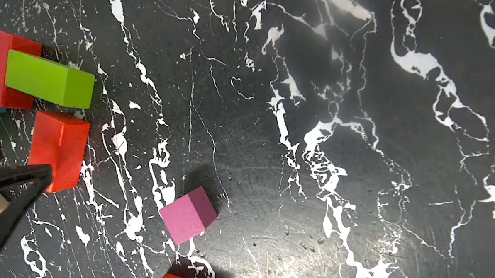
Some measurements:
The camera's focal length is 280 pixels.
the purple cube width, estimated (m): 0.038
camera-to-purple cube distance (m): 0.213
